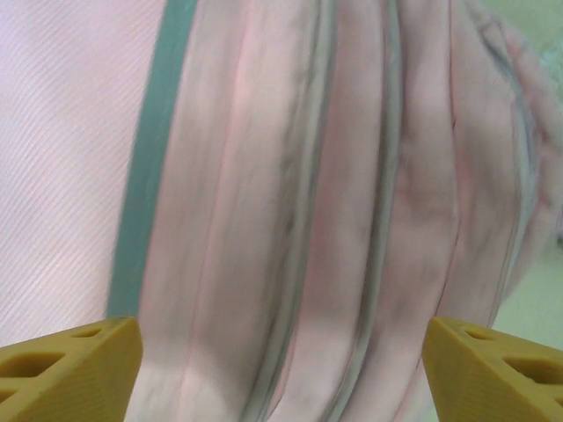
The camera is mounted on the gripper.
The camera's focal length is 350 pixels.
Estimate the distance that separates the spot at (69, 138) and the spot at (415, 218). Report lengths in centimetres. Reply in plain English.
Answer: The straight-line distance between the spot at (69, 138) and the spot at (415, 218) is 14.4 cm.
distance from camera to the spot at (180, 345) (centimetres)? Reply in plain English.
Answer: From the viewpoint of this photo, the spot at (180, 345) is 12.2 cm away.
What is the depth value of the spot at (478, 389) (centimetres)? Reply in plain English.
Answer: The spot at (478, 389) sits 7.0 cm from the camera.
